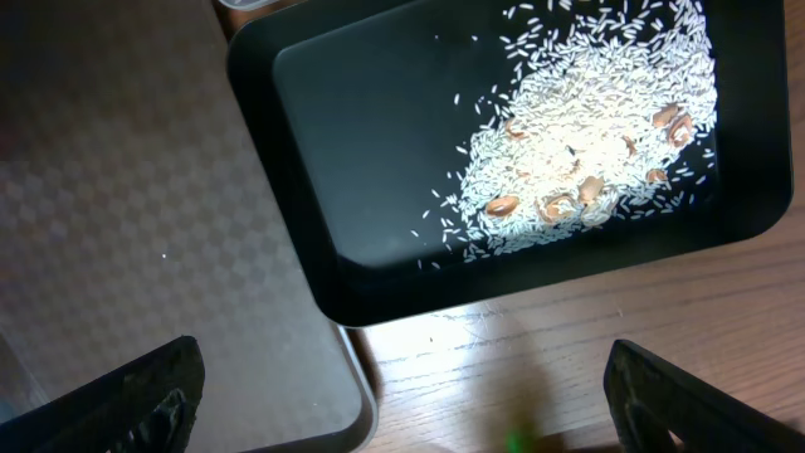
### Left or right: which way must the jaws travel to line up with the black tray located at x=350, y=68?
left

### How far away along the pointing direction is the black tray from the gripper fingertips (metres)? Just the number.
0.196

### vertical offset, wrist-cam image, gripper line to the black tray
Use metres. Just the number. Positive means down.
-0.055

